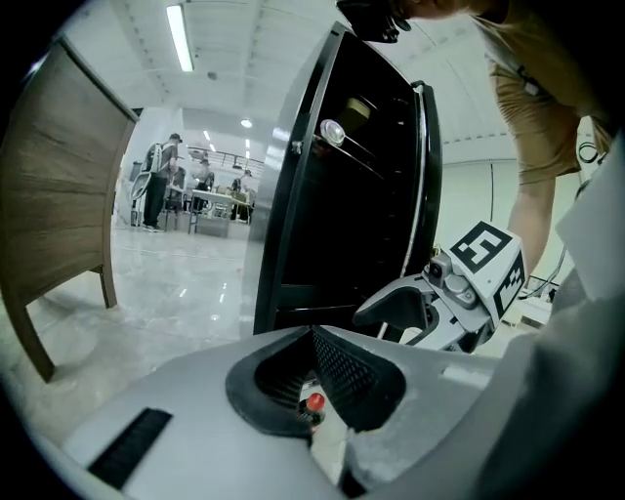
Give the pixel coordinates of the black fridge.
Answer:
(342, 215)

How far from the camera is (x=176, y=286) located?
65.6 centimetres

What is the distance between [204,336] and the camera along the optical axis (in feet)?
1.41

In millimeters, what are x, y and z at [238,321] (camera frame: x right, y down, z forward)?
(-317, 306, 573)

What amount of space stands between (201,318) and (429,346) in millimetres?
732

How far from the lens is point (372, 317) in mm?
203

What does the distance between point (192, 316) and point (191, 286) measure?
300mm

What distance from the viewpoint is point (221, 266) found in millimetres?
1163

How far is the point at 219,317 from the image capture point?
55.7cm

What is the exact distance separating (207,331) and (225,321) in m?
0.09

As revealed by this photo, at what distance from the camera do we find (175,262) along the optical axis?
0.94 metres

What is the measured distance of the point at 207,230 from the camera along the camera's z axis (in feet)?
8.48

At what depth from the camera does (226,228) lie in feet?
9.08

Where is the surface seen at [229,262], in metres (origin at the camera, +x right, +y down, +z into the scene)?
(-0.786, 0.099, 1.319)
